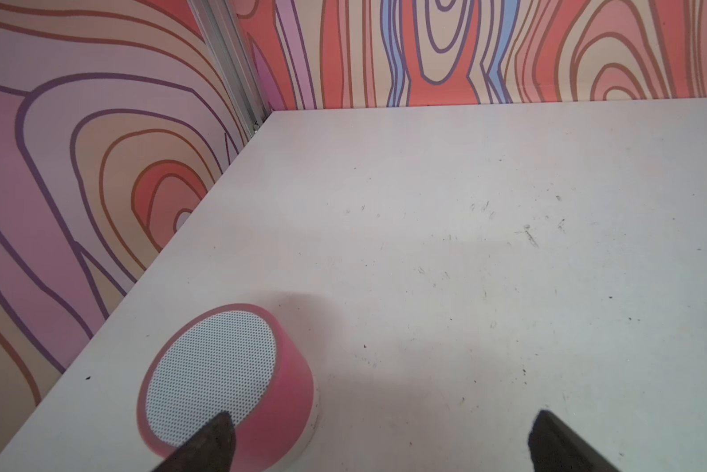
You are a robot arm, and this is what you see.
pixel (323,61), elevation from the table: 42 millimetres
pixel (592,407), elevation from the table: 0 millimetres
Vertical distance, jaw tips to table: 69 millimetres
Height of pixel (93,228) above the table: 17 millimetres
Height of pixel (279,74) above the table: 30 millimetres
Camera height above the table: 173 millimetres
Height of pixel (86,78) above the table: 103 millimetres
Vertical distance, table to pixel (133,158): 38 millimetres
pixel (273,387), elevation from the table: 57 millimetres
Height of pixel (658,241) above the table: 0 millimetres
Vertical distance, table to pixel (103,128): 69 millimetres
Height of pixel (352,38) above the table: 63 millimetres
